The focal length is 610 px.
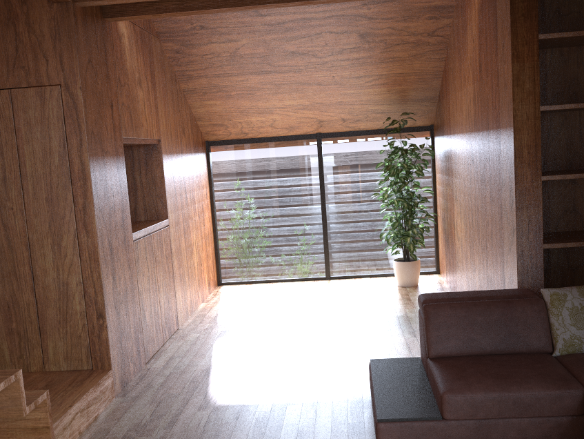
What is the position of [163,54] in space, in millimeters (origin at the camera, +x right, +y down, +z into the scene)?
(-1070, -1373, 5139)

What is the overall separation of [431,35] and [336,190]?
1981mm

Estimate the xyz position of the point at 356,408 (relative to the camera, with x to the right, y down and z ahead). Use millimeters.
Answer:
(344, 1014, 3261)

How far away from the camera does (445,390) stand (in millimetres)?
2676

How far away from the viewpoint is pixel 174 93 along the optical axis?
5402 millimetres

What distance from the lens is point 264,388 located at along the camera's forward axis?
3.65 meters

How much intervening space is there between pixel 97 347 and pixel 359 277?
3427mm

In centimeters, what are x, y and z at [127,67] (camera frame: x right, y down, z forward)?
(-113, -104, 424)

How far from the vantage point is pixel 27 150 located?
140 inches

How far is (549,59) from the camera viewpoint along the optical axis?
3.65 m

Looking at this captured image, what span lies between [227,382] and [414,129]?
3567 millimetres

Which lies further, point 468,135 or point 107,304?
point 468,135

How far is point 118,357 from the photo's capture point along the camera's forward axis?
148 inches

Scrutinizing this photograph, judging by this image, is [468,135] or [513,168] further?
[468,135]

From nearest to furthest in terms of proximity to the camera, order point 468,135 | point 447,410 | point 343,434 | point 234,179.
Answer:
point 447,410 → point 343,434 → point 468,135 → point 234,179

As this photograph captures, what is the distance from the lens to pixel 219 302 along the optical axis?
5.87 metres

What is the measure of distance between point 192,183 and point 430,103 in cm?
243

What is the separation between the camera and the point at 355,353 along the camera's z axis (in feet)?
13.6

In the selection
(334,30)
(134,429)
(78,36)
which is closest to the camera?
(134,429)

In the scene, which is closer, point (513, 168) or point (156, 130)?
point (513, 168)

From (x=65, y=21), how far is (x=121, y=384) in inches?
84.8

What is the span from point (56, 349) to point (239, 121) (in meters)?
3.17

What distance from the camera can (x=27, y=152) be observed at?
11.6ft
